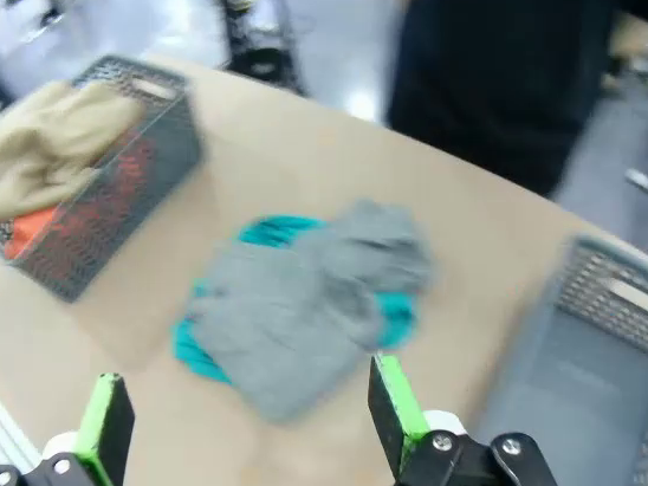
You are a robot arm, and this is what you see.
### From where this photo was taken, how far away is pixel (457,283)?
44.3 centimeters

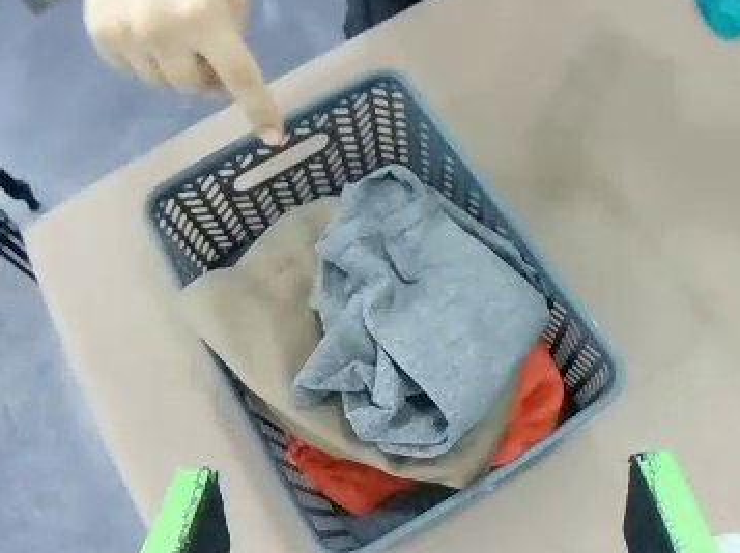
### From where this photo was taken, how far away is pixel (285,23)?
184.2 centimeters

